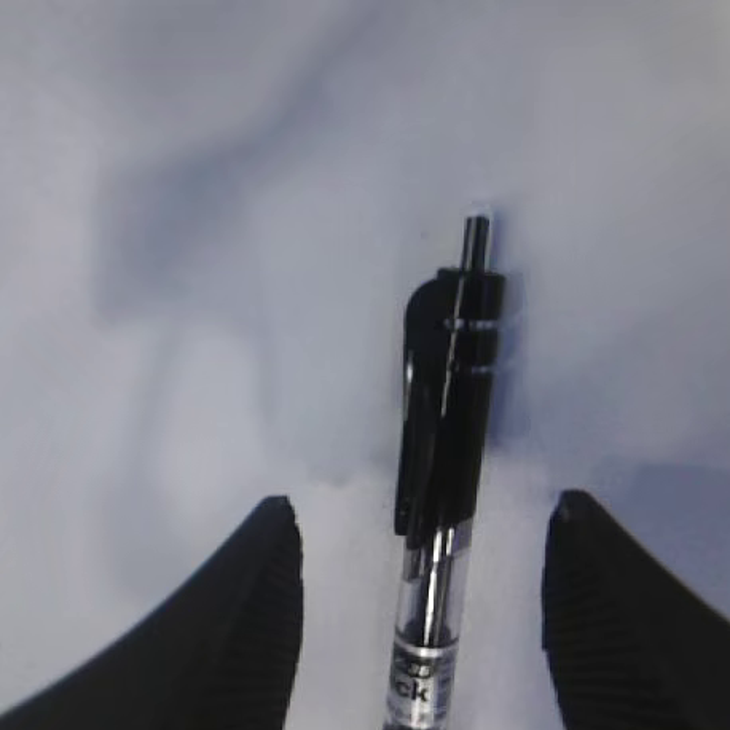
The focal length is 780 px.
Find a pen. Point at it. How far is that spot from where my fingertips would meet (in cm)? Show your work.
Where the fingertips would meet: pixel (416, 515), depth ~ 12.1 cm
Pen: pixel (450, 325), depth ~ 12.9 cm
Forward = object depth - fingertip depth = 12.9 - 12.1 = 0.8 cm
Right of the fingertips ~ 0.6 cm
Down from the fingertips ~ -3.0 cm
Total distance = sqrt(forward**2 + right**2 + down**2) = sqrt(0.8**2 + 0.6**2 + (-3.0)**2) = 3.2 cm
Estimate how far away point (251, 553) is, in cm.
9.5
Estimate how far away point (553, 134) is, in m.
0.132
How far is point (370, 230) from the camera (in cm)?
13.8
